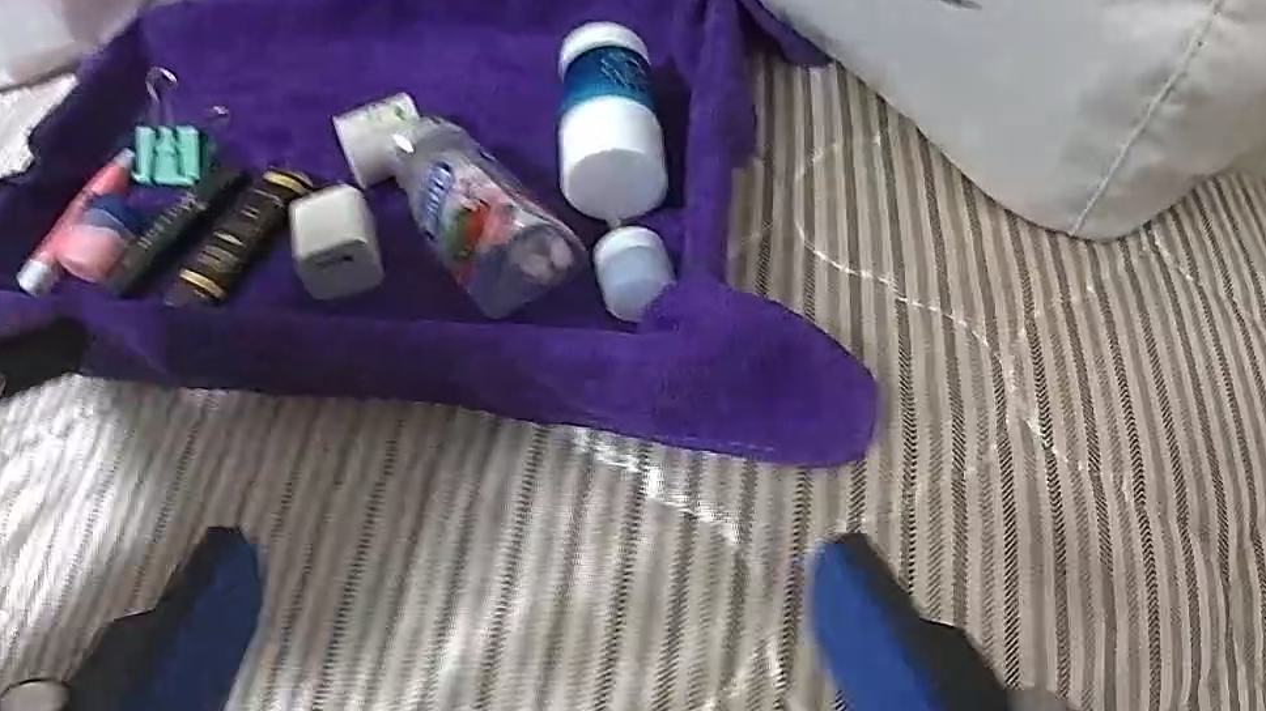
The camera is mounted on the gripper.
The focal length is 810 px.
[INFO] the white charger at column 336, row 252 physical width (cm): 3
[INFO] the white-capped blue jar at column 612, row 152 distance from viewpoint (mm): 259
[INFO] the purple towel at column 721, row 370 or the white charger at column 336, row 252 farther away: white charger
